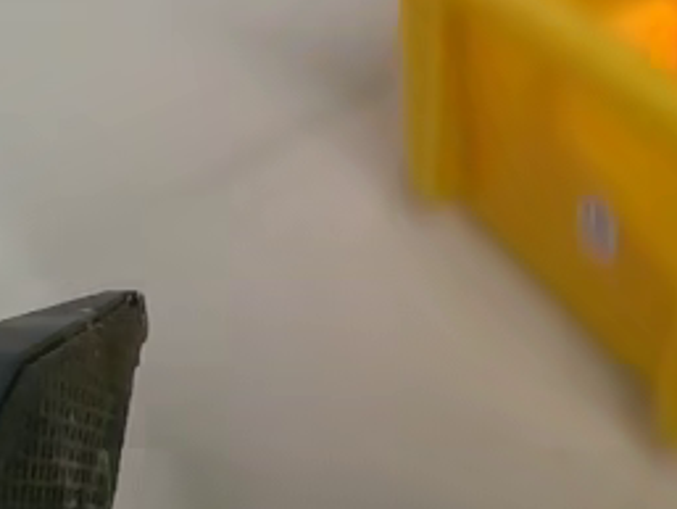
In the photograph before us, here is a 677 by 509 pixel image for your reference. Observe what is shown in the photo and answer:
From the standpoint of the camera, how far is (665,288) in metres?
0.194

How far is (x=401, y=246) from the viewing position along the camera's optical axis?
0.253 m

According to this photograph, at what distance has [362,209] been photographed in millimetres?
263

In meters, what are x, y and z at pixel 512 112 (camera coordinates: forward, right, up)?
(0.217, 0.036, 0.030)

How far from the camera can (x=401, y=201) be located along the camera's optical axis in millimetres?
265

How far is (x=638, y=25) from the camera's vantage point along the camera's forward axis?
26.0cm

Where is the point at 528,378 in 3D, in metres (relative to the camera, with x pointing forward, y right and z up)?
(0.220, 0.040, -0.026)

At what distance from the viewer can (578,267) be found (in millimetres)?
222

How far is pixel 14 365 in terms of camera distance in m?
0.077

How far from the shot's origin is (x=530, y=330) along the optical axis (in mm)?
230

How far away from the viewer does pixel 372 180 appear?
271 mm

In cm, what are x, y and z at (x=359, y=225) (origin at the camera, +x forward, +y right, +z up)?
(25.9, 0.6, 0.7)
